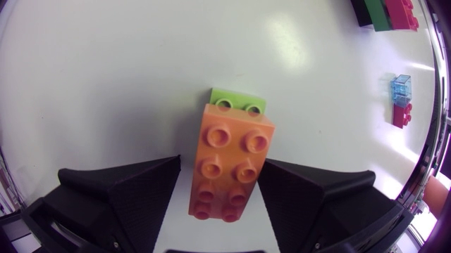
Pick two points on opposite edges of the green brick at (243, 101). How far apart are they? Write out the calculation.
Real size ≈ 3.8 cm
Edge pixels: (210, 95), (265, 106)
Apparent size = √((265 − 210)² + (106 − 95)²) = 56 px
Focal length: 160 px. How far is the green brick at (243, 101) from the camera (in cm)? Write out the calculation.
Depth = focal length × real size ÷ apparent size = 160 × 3.8 ÷ 56 = 10.9 cm
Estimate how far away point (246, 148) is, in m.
0.083
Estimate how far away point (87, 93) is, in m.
0.099
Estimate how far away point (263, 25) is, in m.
0.091
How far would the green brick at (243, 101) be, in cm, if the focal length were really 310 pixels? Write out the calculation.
Depth = focal length × real size ÷ apparent size = 310 × 3.8 ÷ 56 = 21.0 cm
